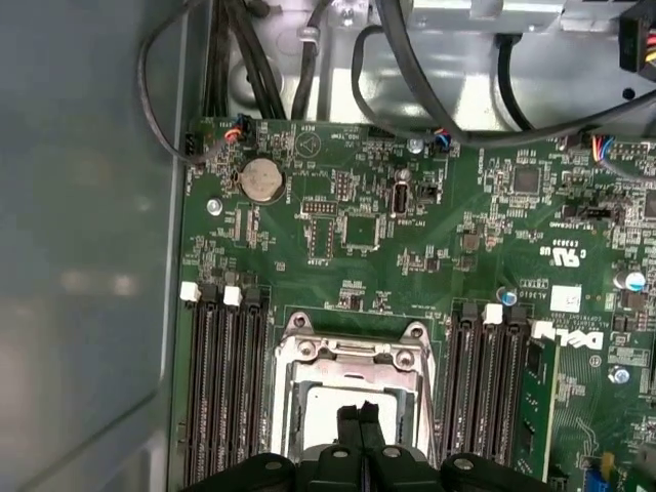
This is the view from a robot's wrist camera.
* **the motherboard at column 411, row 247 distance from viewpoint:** 19 centimeters.
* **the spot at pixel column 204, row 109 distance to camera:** 21 centimeters.
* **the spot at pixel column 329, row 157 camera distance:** 19 centimeters.
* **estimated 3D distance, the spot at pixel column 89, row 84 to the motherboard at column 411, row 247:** 14 centimeters.
